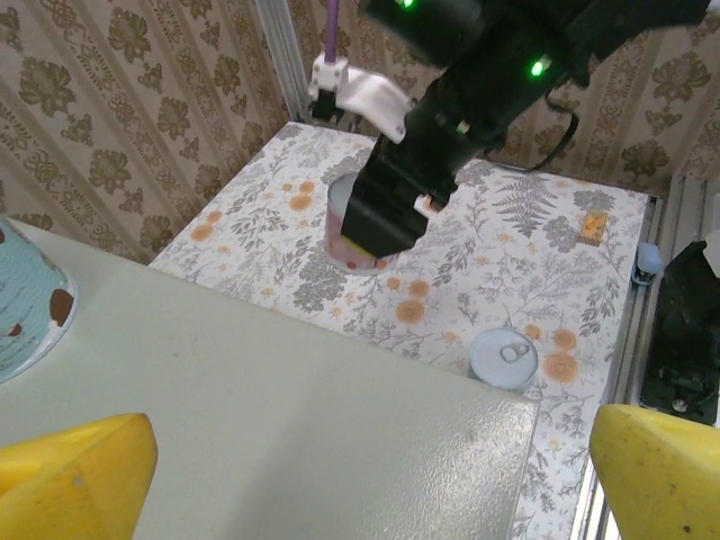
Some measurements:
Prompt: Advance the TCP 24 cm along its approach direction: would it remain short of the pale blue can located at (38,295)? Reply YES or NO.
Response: NO

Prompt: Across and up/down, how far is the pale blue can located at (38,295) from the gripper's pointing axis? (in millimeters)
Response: 160 mm left, 30 mm down

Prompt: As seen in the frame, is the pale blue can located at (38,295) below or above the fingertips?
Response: above

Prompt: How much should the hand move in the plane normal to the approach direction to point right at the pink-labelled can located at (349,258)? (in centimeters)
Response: 1.6 cm left, 8.6 cm down

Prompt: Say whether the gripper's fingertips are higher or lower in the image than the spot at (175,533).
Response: higher

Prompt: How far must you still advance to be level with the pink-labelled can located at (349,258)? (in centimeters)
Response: approx. 28.1 cm

